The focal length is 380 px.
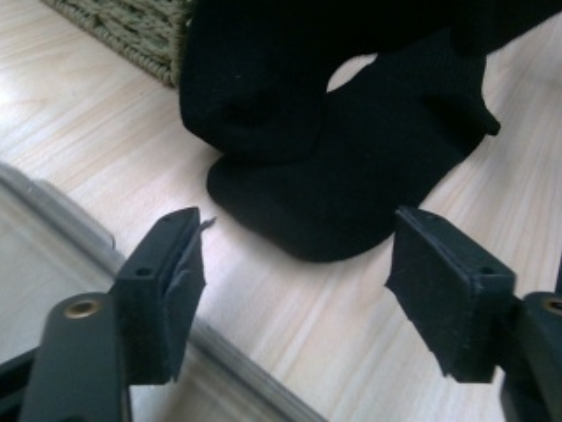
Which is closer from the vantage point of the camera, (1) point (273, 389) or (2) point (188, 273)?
(2) point (188, 273)

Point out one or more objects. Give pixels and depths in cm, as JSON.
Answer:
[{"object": "black sock", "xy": [329, 185], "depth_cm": 17.7}]

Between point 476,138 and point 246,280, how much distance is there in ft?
0.54

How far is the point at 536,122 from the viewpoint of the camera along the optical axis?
26.0 cm

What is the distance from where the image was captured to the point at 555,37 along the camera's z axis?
0.34 meters

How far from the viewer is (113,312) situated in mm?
62

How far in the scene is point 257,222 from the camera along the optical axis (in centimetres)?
15.9

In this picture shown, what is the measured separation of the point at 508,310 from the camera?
0.07m

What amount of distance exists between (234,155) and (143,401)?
0.10 metres

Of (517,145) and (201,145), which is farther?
(517,145)

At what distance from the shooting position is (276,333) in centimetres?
13.8

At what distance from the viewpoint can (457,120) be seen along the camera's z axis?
227 millimetres

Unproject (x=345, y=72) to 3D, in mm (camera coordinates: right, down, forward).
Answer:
(39, -85, 238)

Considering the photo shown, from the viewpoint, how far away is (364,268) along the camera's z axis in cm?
16.3

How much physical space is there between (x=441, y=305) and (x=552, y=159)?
0.698 ft

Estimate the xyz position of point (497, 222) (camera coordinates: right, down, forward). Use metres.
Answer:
(0.110, 0.006, 0.198)

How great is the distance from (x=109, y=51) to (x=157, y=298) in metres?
0.18

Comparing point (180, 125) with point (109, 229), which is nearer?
point (109, 229)
